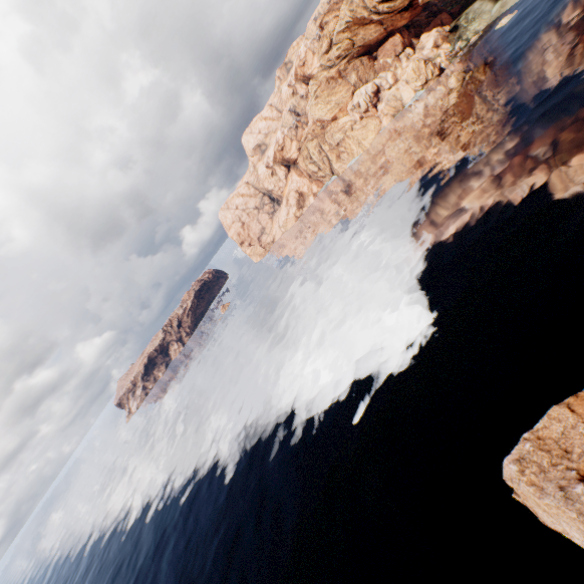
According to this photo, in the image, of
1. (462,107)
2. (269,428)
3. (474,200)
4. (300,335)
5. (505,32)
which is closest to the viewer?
(474,200)

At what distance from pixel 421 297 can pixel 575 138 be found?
23954 mm

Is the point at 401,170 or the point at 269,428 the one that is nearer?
the point at 269,428

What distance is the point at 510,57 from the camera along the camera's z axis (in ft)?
211

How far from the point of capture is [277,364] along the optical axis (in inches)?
2521

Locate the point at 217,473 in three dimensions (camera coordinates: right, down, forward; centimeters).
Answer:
(-1335, 3248, 5662)

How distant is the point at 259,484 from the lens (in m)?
44.8

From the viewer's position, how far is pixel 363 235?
6884cm

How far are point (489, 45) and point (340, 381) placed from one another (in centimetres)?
8726

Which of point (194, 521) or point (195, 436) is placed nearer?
point (194, 521)

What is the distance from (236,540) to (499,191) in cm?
5678

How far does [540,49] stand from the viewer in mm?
56569

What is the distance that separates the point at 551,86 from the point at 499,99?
11.1 metres

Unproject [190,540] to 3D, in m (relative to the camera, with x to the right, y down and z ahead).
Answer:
(-16.22, 39.67, 50.17)

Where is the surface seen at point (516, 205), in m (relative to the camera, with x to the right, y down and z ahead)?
(26.15, -10.08, 38.35)

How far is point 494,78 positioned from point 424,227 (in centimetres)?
3861

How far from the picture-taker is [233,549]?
40.7m

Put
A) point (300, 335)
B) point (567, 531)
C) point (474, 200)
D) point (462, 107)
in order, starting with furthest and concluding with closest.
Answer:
point (462, 107) → point (300, 335) → point (474, 200) → point (567, 531)

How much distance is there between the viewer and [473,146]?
54893 millimetres

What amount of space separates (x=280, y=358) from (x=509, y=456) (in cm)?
4614

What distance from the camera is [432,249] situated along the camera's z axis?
46.1 m

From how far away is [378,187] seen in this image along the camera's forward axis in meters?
79.4

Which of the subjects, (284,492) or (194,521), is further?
(194,521)
